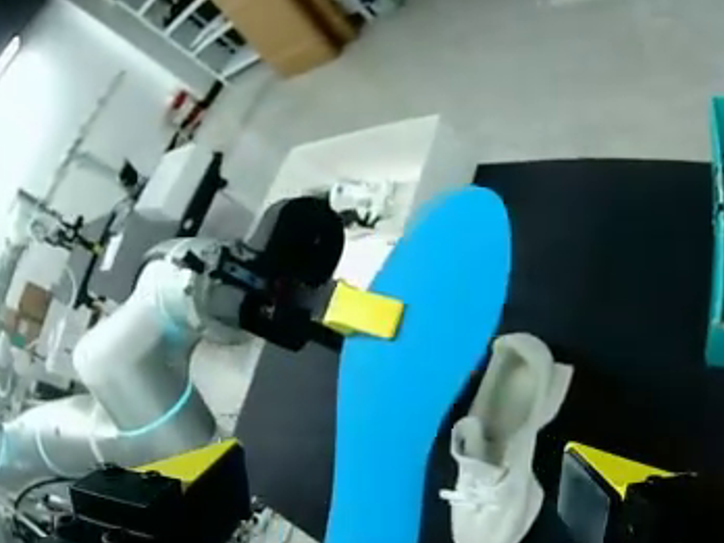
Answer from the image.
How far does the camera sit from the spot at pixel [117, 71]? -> The spot at pixel [117, 71] sits about 365.3 centimetres away.
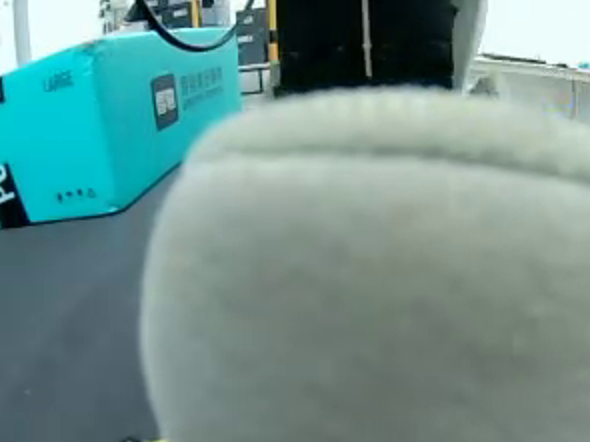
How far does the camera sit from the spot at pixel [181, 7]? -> The spot at pixel [181, 7] sits about 259.0 centimetres away.
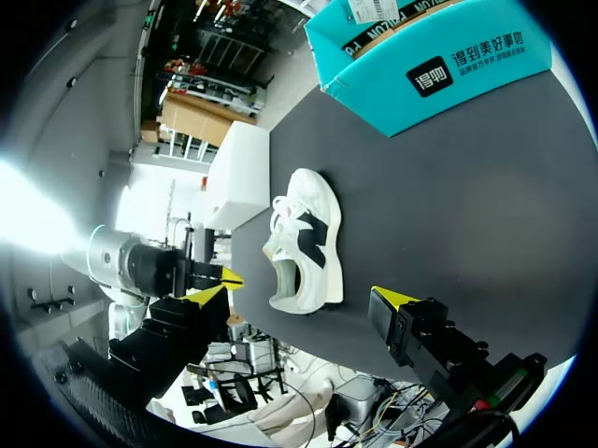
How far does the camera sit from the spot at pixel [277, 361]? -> The spot at pixel [277, 361] sits about 170.4 centimetres away.
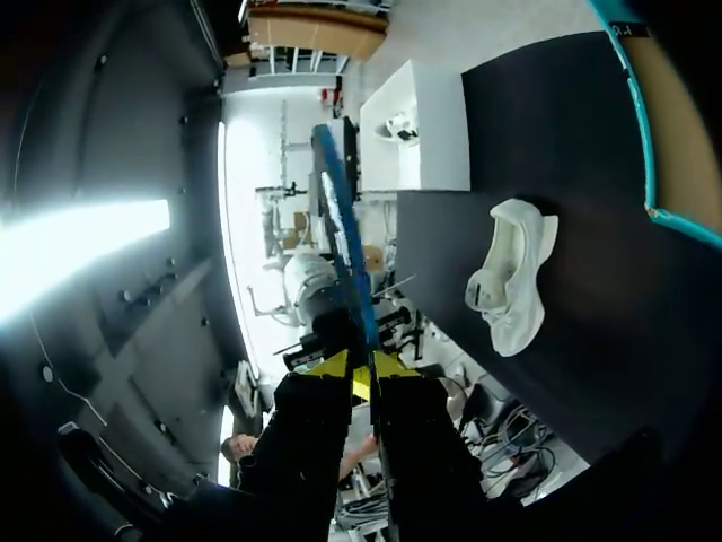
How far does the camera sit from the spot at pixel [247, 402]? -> The spot at pixel [247, 402] sits about 459.4 centimetres away.
